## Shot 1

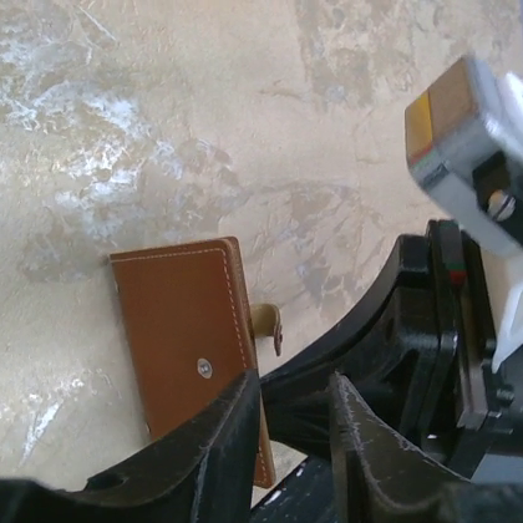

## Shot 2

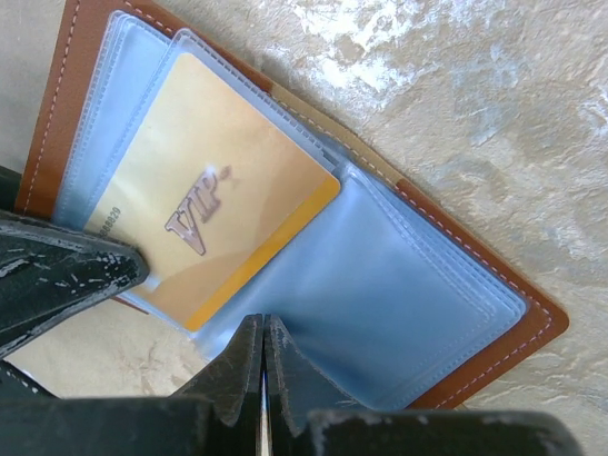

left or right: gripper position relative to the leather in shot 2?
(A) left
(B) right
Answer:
(A)
